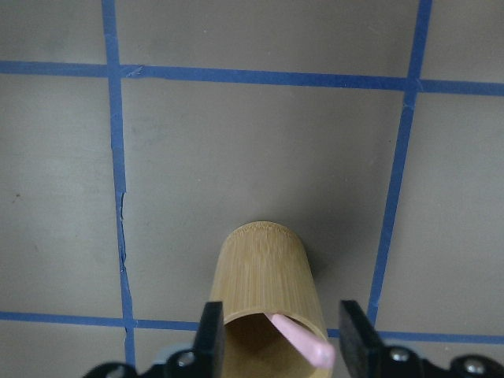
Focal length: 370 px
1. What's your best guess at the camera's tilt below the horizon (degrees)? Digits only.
72
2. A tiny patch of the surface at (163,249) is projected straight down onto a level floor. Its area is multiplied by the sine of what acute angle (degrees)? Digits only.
90
